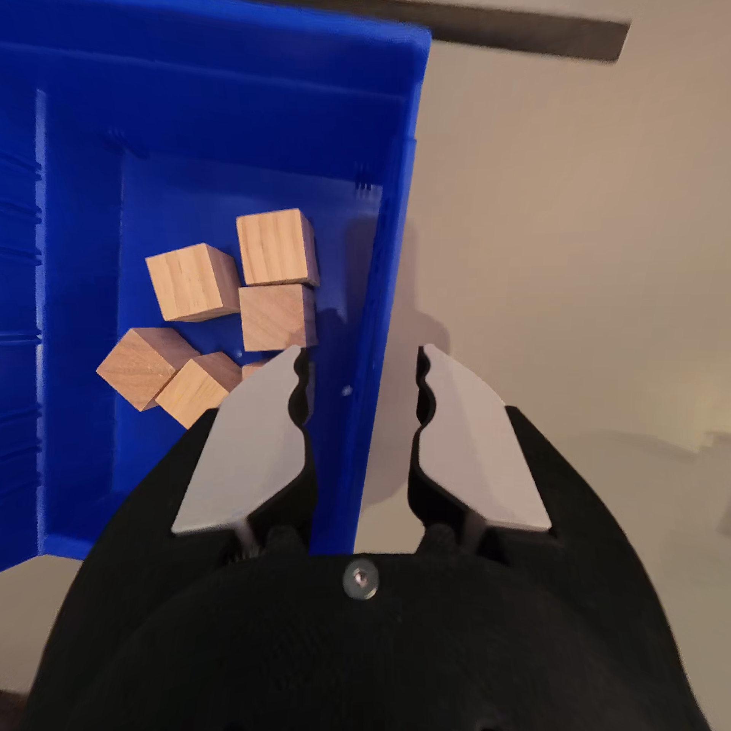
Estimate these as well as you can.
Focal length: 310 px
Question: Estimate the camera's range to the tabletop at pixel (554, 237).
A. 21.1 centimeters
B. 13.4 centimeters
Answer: A. 21.1 centimeters

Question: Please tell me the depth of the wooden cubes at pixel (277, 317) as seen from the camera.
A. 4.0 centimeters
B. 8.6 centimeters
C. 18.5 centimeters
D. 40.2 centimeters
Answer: C. 18.5 centimeters

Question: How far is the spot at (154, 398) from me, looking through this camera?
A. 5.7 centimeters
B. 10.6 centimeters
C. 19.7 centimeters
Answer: C. 19.7 centimeters

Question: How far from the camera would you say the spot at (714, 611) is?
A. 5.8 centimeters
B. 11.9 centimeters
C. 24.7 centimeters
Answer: C. 24.7 centimeters

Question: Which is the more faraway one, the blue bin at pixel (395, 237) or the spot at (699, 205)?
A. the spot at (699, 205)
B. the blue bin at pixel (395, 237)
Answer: A. the spot at (699, 205)

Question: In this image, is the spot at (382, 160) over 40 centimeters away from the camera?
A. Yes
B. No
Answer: B. No

